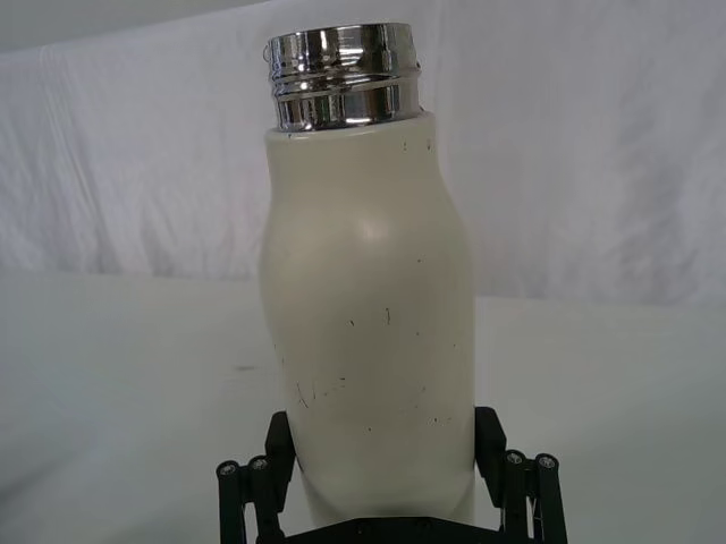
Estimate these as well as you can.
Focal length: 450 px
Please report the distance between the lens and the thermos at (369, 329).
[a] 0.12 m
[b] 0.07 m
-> a
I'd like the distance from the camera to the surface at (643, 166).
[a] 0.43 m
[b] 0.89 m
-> a
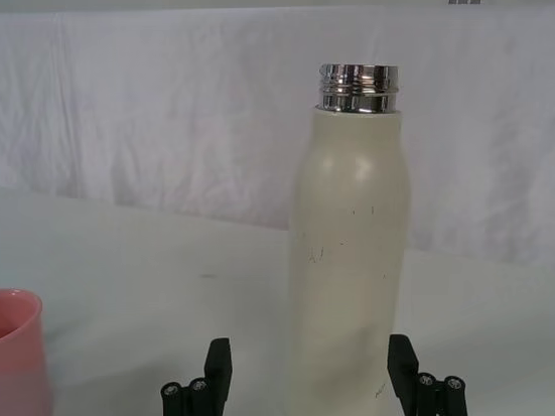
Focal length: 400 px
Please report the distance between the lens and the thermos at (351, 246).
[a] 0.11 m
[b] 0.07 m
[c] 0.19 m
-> c
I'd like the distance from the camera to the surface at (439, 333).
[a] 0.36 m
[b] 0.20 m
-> a
